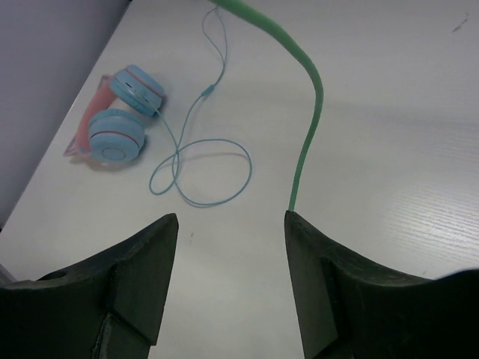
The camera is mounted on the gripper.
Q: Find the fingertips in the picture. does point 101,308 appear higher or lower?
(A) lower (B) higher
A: A
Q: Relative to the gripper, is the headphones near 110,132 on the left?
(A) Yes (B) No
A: A
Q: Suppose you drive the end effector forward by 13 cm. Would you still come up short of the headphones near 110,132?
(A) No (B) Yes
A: B
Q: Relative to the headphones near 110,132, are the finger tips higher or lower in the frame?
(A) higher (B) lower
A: B
